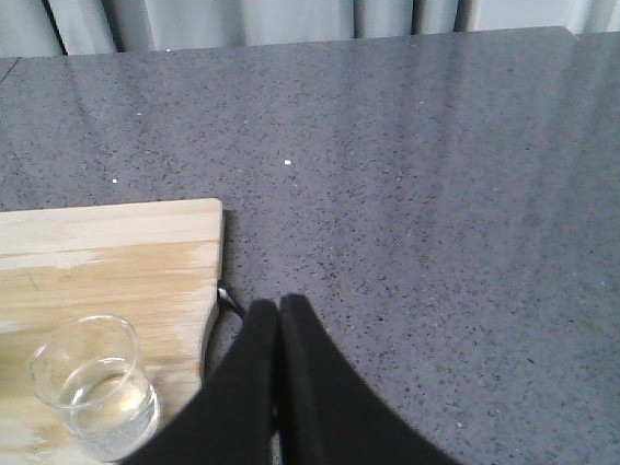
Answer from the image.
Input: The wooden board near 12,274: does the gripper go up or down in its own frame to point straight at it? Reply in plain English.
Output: You'd move down.
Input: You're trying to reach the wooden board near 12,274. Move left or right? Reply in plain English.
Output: From what I can see, left.
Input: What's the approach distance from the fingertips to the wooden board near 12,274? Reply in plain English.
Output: 23.2 cm.
